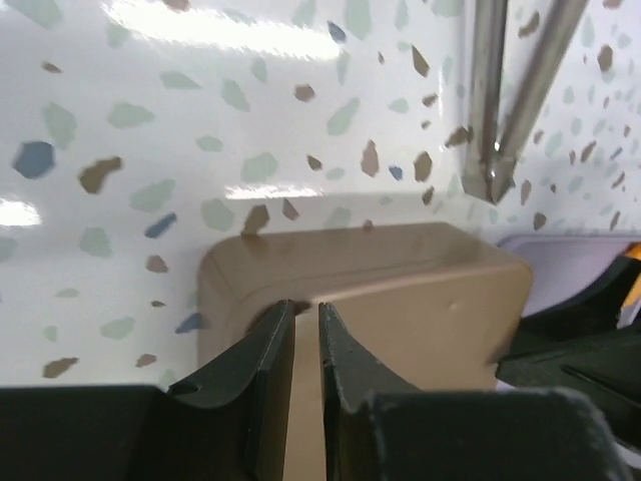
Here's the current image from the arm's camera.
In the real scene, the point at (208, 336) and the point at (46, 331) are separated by 71 millimetres, point to point.
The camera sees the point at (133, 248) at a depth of 180 millimetres.
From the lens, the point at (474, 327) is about 221 millimetres away.
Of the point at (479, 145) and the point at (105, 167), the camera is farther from the point at (479, 145).
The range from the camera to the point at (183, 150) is 175 millimetres.
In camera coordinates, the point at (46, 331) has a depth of 176 millimetres.
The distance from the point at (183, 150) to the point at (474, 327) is 179 millimetres.
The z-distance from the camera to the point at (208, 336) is 197 millimetres.
